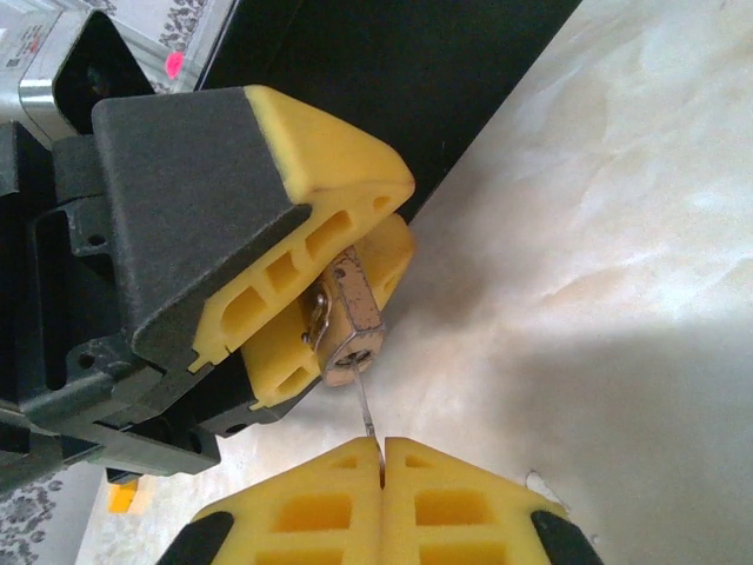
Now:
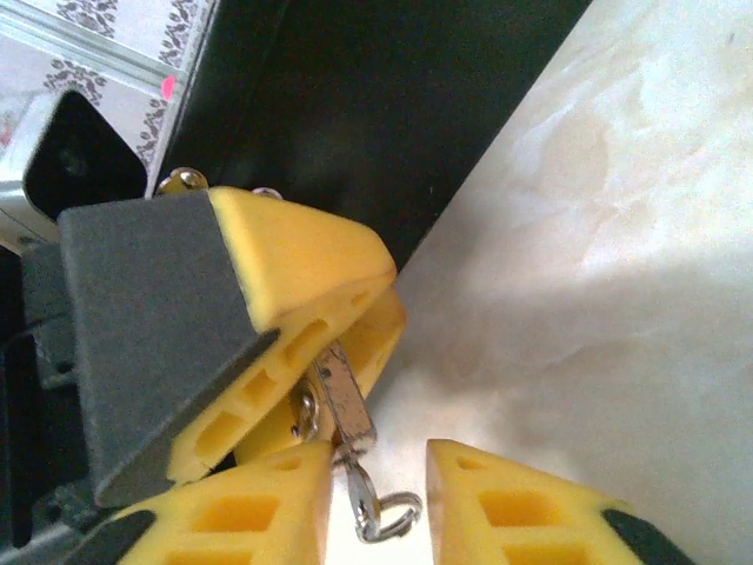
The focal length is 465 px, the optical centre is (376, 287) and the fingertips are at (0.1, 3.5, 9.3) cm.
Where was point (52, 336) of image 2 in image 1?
[84, 212]
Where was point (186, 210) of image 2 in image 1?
[222, 102]
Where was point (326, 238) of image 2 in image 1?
[353, 143]
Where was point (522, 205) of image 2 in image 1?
[527, 158]
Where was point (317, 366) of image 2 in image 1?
[333, 266]
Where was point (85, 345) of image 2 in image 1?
[122, 211]
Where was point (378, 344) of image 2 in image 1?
[386, 269]
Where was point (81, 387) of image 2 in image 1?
[119, 247]
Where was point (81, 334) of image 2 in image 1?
[118, 202]
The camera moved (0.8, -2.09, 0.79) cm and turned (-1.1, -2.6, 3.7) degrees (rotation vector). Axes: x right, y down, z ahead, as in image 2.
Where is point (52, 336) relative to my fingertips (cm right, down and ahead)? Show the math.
Same point in image 1: (84, 212)
Lens distortion: small
Corrected for the turn = (84, 212) rotated by (1.1, 2.6, -3.7) degrees = (107, 223)
Parallax in y = 223 - 336 = -113 px
Pixels from centre = 223 - 287 = -64 px
Depth = (focal length * move down - pixels from centre * move ahead) / parallax = (465 * (-2.09) - (-64) * 0.79) / (-113) = (-971.85 - (-50.56)) / (-113) = -921.29 / (-113) = 8.2 cm
Right of the camera = (x - centre x) * depth / focal length = (52 - 376) * 8.2 / 465 = -5.7 cm
Down from the camera = (y - centre y) * depth / focal length = (336 - 287) * 8.2 / 465 = 0.9 cm
Offset = (right, down, depth) - fingertips = (-5.7, 0.9, 8.2) - (0.1, 3.5, 9.3) = (-5.8, -2.6, -1.1) cm
If I closed now, would that point be between the fingertips? no
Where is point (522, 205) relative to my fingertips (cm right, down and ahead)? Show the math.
Same point in image 1: (527, 158)
Lens distortion: small
Corrected for the turn = (527, 158) rotated by (1.1, 2.6, -3.7) degrees = (542, 136)
Parallax in y = 136 - 205 = -69 px
Pixels from centre = 136 - 287 = -151 px
Depth = (focal length * move down - pixels from centre * move ahead) / parallax = (465 * (-2.09) - (-151) * 0.79) / (-69) = (-971.85 - (-119.29)) / (-69) = -852.56 / (-69) = 12.4 cm
Right of the camera = (x - centre x) * depth / focal length = (522 - 376) * 12.4 / 465 = 3.9 cm
Down from the camera = (y - centre y) * depth / focal length = (205 - 287) * 12.4 / 465 = -2.2 cm
Offset = (right, down, depth) - fingertips = (3.9, -2.2, 12.4) - (0.1, 3.5, 9.3) = (3.8, -5.7, 3.1) cm
If I closed now, would that point be between the fingertips? no
